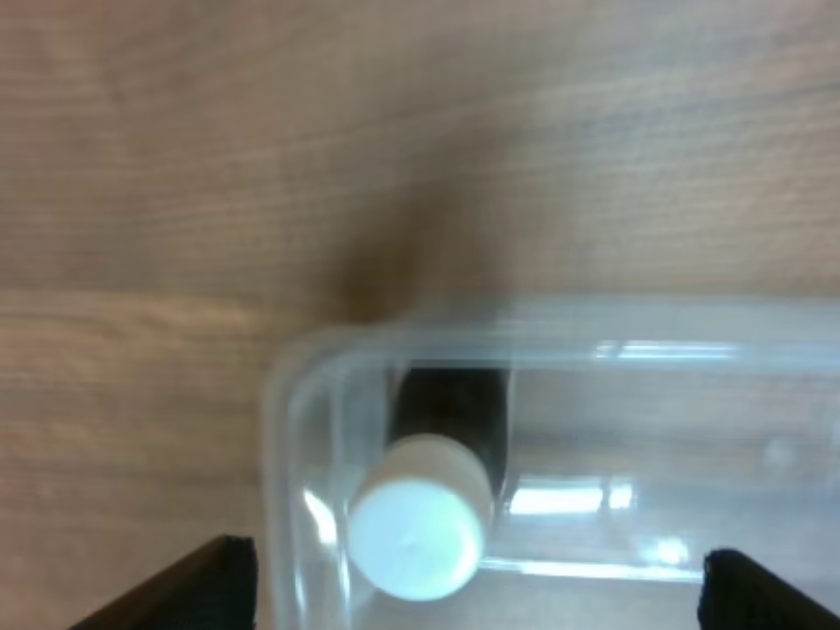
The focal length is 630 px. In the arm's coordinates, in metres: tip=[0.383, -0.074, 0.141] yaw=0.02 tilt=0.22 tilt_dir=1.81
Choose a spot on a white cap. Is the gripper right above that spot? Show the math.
White cap: at (423, 503)
Spot straight below the gripper: (479, 481)
Gap right in the image ≈ -0.011 m
Gap up in the image ≈ -0.004 m
Image right, in the arm's axes = (cos(yaw), sin(yaw)) = (cos(0.02), sin(0.02)) = (1.000, 0.020)
Image up, in the arm's axes = (-sin(yaw), cos(yaw)) = (-0.020, 1.000)
Move = gap right · image right + gap up · image up = -0.011 · (1.000, 0.020) + (-0.004) · (-0.020, 1.000) = (-0.011, -0.004) m
Goal = tip + move = (0.383, -0.074) + (-0.011, -0.004) = (0.372, -0.078) m
Length of the move = √((-0.011)² + (-0.004)²) = 0.012 m
Lined up (within 0.02 m)? 0.012 < 0.02, so yes
